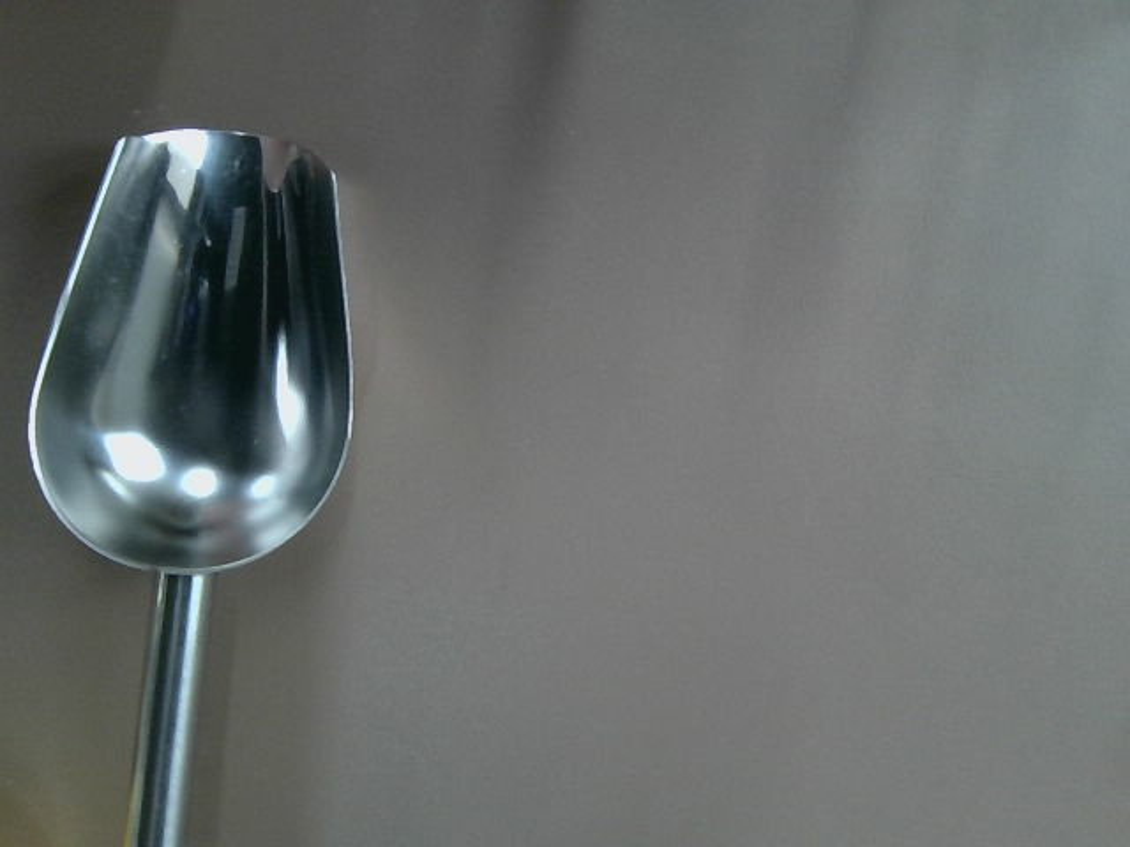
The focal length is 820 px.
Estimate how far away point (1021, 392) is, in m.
0.324
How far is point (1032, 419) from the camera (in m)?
0.326
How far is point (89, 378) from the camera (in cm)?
26.0
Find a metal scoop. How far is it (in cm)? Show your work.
Position in the image: (195, 396)
Opposite edges: (31, 440), (306, 523)
Span in pixels = √((306 - 31)² + (523 - 440)²) = 287 px
Actual span ≈ 8.7 cm
Distance = focal length × actual span / span in pixels = 820 × 8.7 / 287 = 24.9 cm
